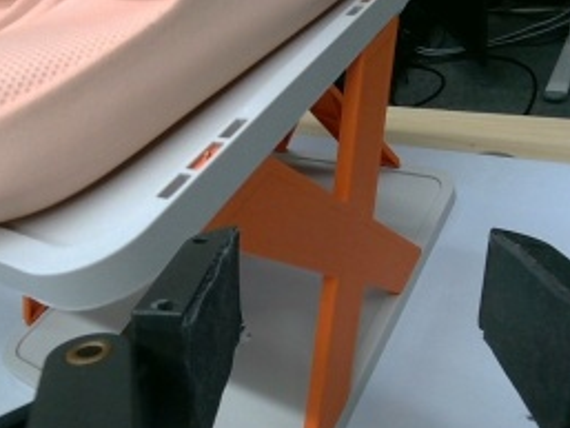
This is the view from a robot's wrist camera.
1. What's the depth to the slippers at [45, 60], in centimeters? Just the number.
13.1
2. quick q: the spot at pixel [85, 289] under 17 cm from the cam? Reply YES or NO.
YES
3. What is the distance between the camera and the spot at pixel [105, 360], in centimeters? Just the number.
6.5
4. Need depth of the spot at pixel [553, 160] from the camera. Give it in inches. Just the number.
15.0
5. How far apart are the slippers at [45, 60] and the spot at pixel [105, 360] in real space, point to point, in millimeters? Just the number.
97
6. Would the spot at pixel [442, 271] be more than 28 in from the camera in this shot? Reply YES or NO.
NO
